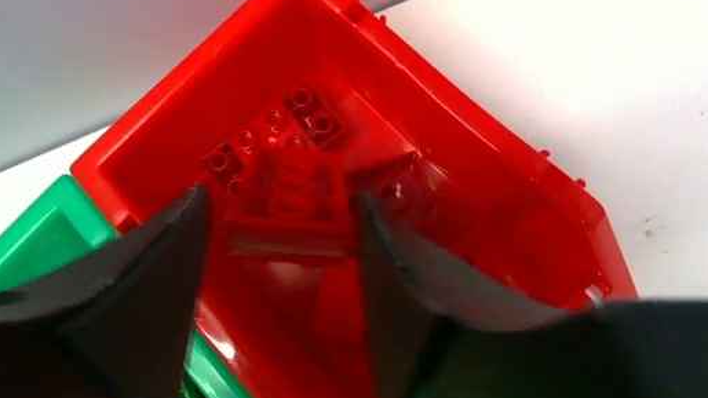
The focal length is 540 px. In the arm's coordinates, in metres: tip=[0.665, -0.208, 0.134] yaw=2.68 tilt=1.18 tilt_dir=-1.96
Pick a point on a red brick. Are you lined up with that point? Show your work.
Red brick: at (288, 187)
Going straight down, the gripper lands at: (281, 199)
Error right in the picture ~ 0.002 m
Error up in the picture ~ 0.003 m
Picture right, in the arm's axes = (cos(yaw), sin(yaw)) = (cos(2.68), sin(2.68)) = (-0.895, 0.445)
Picture up, in the arm's axes = (-sin(yaw), cos(yaw)) = (-0.445, -0.895)
Move = error right * picture right + error up * picture up = 0.002 * (-0.895, 0.445) + 0.003 * (-0.445, -0.895) = (-0.003, -0.002) m
New position = tip + move = (0.665, -0.208) + (-0.003, -0.002) = (0.662, -0.210) m
Distance to move = sqrt((-0.003)**2 + (-0.002)**2) = 0.004 m
Lined up (within 0.02 m)? 0.004 < 0.02, so yes
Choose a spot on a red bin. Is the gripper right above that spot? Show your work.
Red bin: at (470, 146)
Going straight down, the gripper lands at: (281, 199)
Error right in the picture ~ 0.057 m
Error up in the picture ~ 0.025 m
Picture right, in the arm's axes = (cos(yaw), sin(yaw)) = (cos(2.68), sin(2.68)) = (-0.895, 0.445)
Picture up, in the arm's axes = (-sin(yaw), cos(yaw)) = (-0.445, -0.895)
Move = error right * picture right + error up * picture up = 0.057 * (-0.895, 0.445) + 0.025 * (-0.445, -0.895) = (-0.062, 0.003) m
New position = tip + move = (0.665, -0.208) + (-0.062, 0.003) = (0.603, -0.205) m
Distance to move = sqrt((-0.062)**2 + 0.003**2) = 0.062 m
Lined up (within 0.02 m)? 0.062 >= 0.02, so no
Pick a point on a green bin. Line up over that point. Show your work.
Green bin: at (24, 249)
Going straight down, the gripper lands at: (281, 199)
Error right in the picture ~ -0.106 m
Error up in the picture ~ -0.011 m
Picture right, in the arm's axes = (cos(yaw), sin(yaw)) = (cos(2.68), sin(2.68)) = (-0.895, 0.445)
Picture up, in the arm's axes = (-sin(yaw), cos(yaw)) = (-0.445, -0.895)
Move = error right * picture right + error up * picture up = -0.106 * (-0.895, 0.445) + (-0.011) * (-0.445, -0.895) = (0.100, -0.037) m
New position = tip + move = (0.665, -0.208) + (0.100, -0.037) = (0.765, -0.245) m
Distance to move = sqrt(0.100**2 + (-0.037)**2) = 0.107 m
Lined up to begin with (within 0.02 m)? 0.107 >= 0.02, so no
